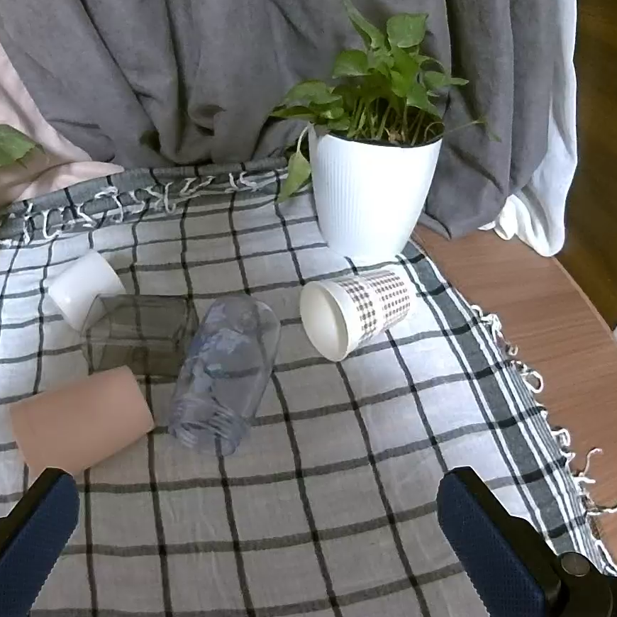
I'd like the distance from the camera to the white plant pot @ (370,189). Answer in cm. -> 39.8 cm
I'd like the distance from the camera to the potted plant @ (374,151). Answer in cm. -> 36.0 cm
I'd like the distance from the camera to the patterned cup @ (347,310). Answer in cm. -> 35.4 cm
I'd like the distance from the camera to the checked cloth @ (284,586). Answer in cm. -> 27.9 cm
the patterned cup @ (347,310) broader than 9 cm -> No
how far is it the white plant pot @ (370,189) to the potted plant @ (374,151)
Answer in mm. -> 45 mm
